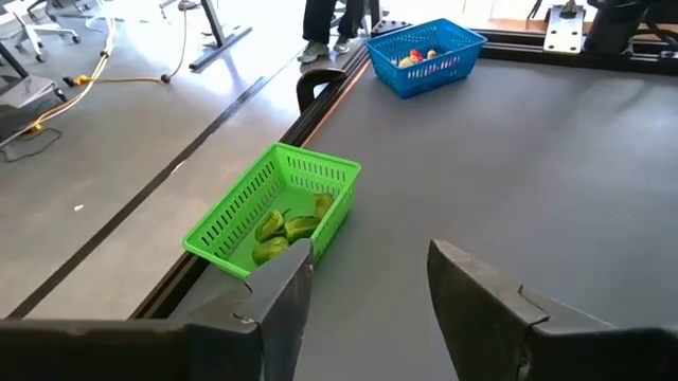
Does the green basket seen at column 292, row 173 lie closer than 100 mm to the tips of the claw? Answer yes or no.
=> no
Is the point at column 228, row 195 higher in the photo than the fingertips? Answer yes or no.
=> yes
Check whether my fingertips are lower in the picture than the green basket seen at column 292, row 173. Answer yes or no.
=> yes
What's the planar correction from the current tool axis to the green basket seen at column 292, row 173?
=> 69 mm left, 59 mm down
